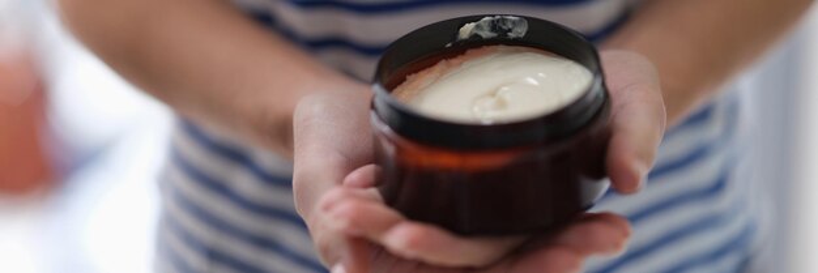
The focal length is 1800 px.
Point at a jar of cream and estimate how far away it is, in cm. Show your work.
Location: (491, 126)
Edges: (371, 118), (609, 133)
Size in pixels = √((609 − 371)² + (133 − 118)²) = 238 px
Actual size ≈ 8.4 cm
Depth = focal length × actual size / size in pixels = 1800 × 8.4 / 238 = 63.5 cm
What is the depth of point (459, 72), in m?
0.68
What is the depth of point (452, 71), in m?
0.68
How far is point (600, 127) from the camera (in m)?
0.64
